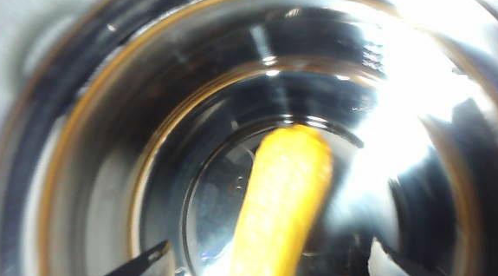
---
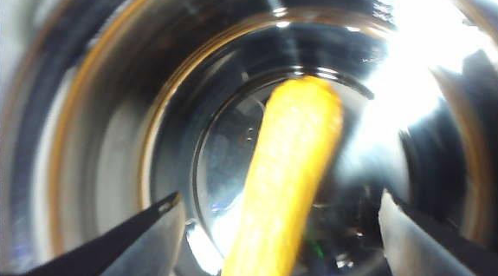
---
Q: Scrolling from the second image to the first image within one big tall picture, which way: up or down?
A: Up
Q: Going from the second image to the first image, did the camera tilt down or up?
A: Up
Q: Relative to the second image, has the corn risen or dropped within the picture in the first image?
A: Dropped
